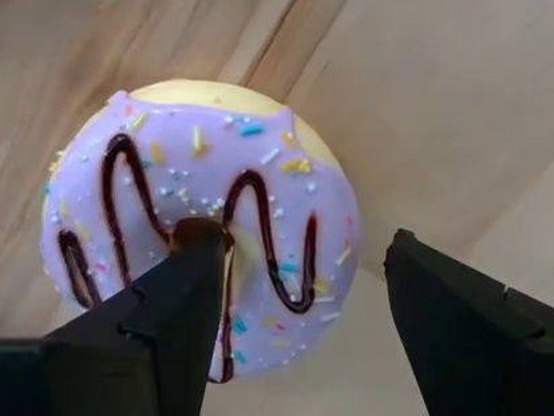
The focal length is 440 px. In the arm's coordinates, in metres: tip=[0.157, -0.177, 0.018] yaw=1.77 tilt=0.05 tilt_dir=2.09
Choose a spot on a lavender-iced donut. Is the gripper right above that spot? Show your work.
Lavender-iced donut: pixel (200, 178)
Going straight down, the gripper lands at: (312, 255)
Offset right in the picture ≈ -0.026 m
Offset up in the picture ≈ 0.023 m
Picture right, in the arm's axes = (cos(yaw), sin(yaw)) = (cos(1.77), sin(1.77)) = (-0.198, 0.980)
Picture up, in the arm's axes = (-sin(yaw), cos(yaw)) = (-0.980, -0.198)
Move = offset right × picture right + offset up × picture up = -0.026 × (-0.198, 0.980) + 0.023 × (-0.980, -0.198) = (-0.017, -0.030) m
New position = tip + move = (0.157, -0.177) + (-0.017, -0.030) = (0.140, -0.207) m
Distance to move = √((-0.017)² + (-0.030)²) = 0.034 m
Lined up (within 0.02 m)? 0.034 ≥ 0.02, so no
